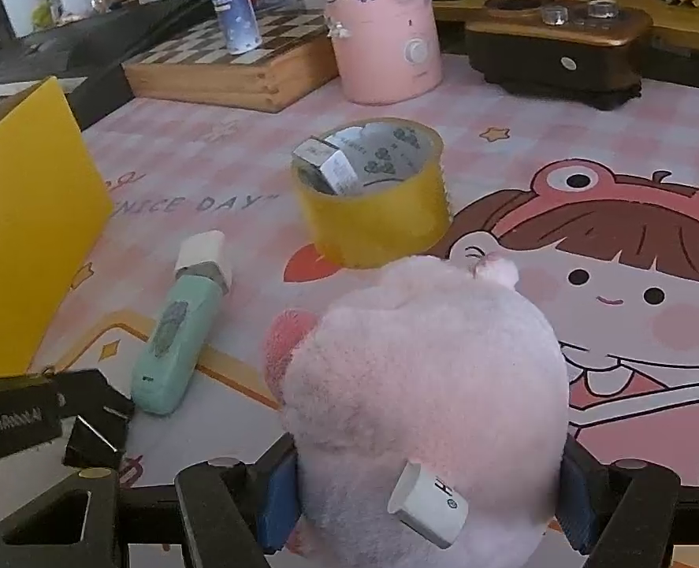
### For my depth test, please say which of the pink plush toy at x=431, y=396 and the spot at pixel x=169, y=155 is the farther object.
The spot at pixel x=169, y=155.

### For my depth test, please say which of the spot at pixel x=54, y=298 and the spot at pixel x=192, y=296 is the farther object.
The spot at pixel x=54, y=298.

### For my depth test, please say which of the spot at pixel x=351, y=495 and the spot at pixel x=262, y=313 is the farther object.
The spot at pixel x=262, y=313.

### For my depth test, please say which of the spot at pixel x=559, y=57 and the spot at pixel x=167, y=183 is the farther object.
The spot at pixel x=167, y=183.

